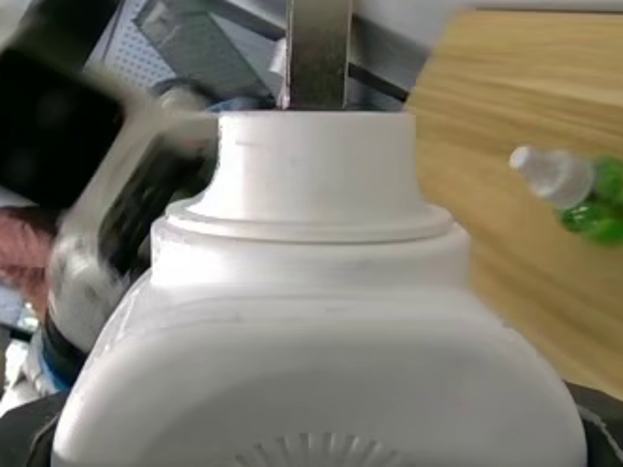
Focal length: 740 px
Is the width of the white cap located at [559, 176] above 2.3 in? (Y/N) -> N.
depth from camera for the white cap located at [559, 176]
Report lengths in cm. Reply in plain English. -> From the viewpoint of this photo, the white cap located at [559, 176] is 36.3 cm away.
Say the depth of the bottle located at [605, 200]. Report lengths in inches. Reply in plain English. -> The distance between the lens and the bottle located at [605, 200] is 14.6 in.
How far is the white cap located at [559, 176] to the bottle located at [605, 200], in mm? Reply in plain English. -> The white cap located at [559, 176] and the bottle located at [605, 200] sit about 29 mm from each other.
